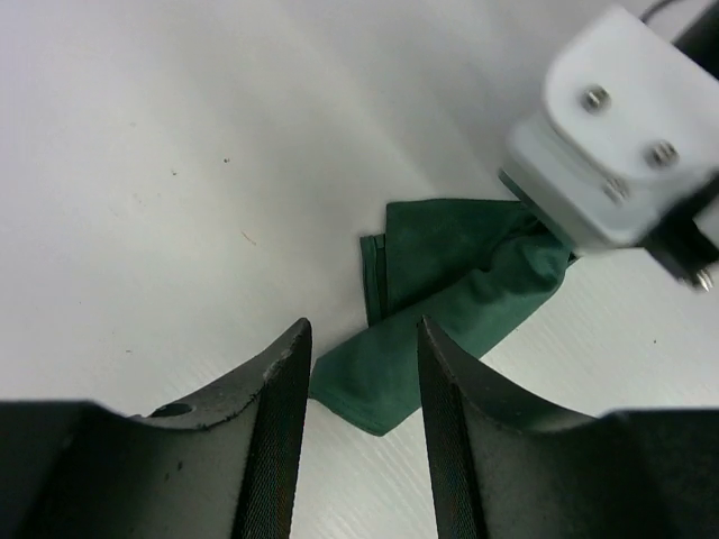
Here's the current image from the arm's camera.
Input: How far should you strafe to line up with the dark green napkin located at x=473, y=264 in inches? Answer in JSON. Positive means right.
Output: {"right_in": 2.6}
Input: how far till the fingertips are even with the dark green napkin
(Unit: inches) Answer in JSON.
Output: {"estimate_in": 3.5}
